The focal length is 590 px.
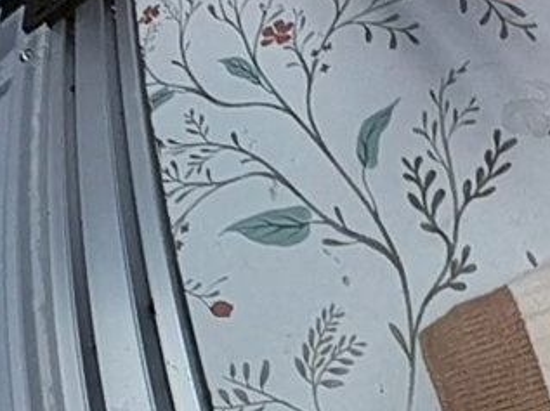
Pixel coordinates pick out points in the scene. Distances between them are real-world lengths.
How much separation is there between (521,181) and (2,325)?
0.714ft

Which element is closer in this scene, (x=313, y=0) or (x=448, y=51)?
(x=448, y=51)

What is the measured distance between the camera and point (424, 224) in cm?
17.4

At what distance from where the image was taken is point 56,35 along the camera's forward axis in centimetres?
34.5

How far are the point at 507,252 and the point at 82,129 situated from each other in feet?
0.68

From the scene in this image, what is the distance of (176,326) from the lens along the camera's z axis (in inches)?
7.83

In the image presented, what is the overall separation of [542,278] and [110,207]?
17.3 centimetres

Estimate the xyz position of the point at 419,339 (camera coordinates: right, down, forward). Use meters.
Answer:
(0.038, 0.035, 0.151)

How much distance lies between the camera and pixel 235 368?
181mm

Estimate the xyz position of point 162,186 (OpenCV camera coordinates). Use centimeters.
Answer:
(-4.5, -0.8, 23.4)

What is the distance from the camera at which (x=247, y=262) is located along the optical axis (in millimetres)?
197

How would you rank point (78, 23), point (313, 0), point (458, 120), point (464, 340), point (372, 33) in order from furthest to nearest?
point (78, 23), point (313, 0), point (372, 33), point (458, 120), point (464, 340)

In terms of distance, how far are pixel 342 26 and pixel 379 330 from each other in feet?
0.42

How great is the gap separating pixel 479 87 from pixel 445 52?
22 millimetres

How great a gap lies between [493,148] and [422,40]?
0.186 feet

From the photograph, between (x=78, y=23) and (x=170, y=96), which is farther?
(x=78, y=23)

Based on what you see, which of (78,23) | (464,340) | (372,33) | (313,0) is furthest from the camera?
(78,23)

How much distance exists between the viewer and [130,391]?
7.67 inches

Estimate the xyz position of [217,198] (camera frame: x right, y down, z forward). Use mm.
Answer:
(-21, -3, 217)

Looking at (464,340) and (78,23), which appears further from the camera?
(78,23)

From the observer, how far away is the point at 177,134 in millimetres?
245

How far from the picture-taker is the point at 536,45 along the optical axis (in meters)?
0.19

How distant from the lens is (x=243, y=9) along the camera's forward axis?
0.27m
